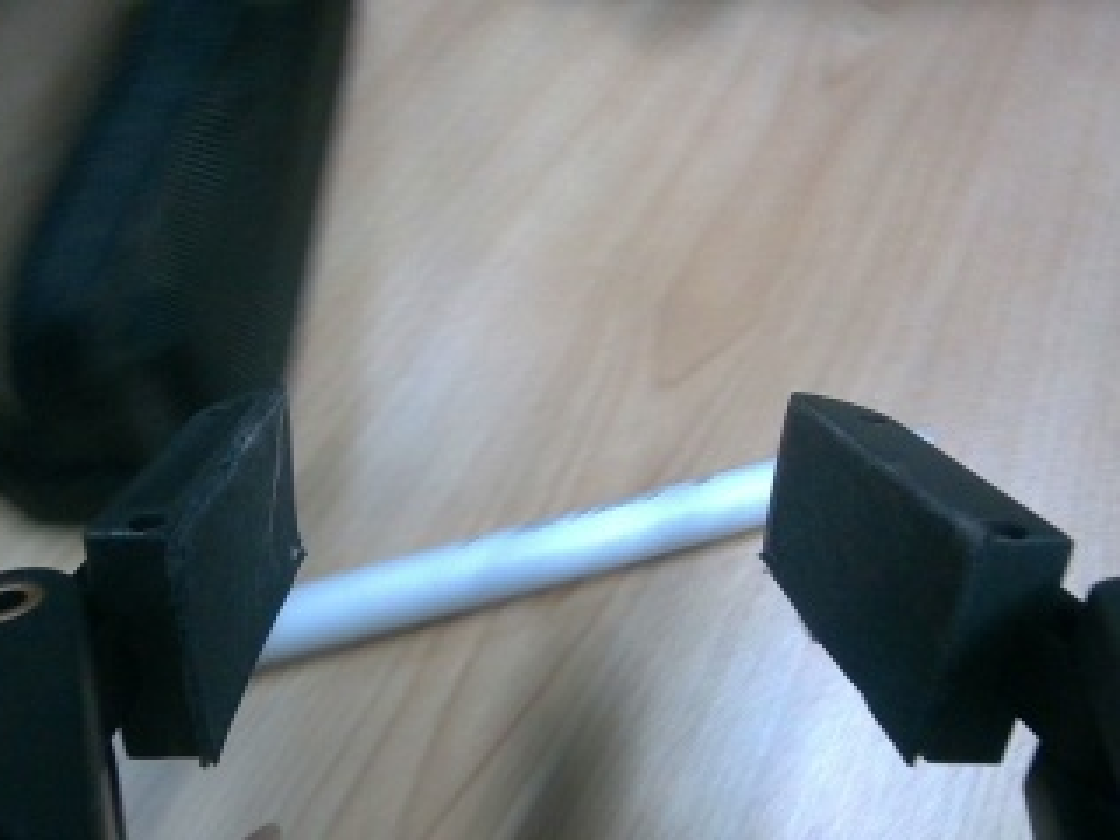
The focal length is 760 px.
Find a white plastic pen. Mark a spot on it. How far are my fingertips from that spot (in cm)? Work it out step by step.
Where the fingertips would meet: at (530, 471), depth ~ 11.4 cm
White plastic pen: at (530, 547), depth ~ 15.1 cm
Ahead = object depth - fingertip depth = 15.1 - 11.4 = 3.7 cm
Right of the fingertips ~ 0.3 cm
Down from the fingertips ~ 1.8 cm
Distance = sqrt(ahead**2 + right**2 + down**2) = sqrt(3.7**2 + 0.3**2 + 1.8**2) = 4.1 cm
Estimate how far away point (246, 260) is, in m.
0.129
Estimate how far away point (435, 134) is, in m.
0.223
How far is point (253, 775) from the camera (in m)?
0.135
